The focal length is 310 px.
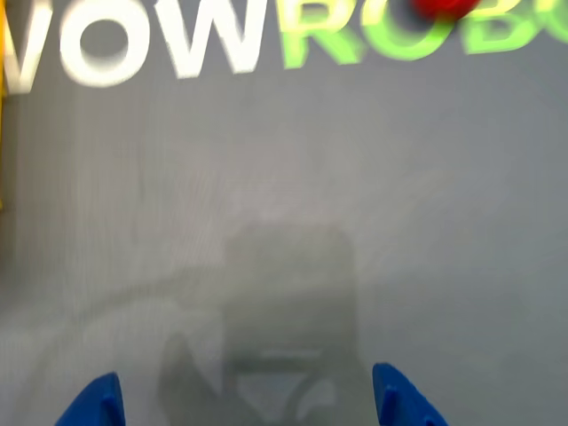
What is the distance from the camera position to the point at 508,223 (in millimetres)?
144

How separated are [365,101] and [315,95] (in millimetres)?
24

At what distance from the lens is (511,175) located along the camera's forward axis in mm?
146

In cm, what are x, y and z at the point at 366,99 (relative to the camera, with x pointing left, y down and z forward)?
(-3.9, -5.5, 14.5)

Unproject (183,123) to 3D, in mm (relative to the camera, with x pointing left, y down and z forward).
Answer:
(45, -42, 140)

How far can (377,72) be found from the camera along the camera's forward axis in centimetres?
14.5

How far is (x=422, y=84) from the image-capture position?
0.479ft

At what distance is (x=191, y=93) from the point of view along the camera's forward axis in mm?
140

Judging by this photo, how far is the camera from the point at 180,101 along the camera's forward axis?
140mm

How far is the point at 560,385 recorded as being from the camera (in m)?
0.139

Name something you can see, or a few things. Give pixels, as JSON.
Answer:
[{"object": "red ball", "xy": [444, 8]}]

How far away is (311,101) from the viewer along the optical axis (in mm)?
144
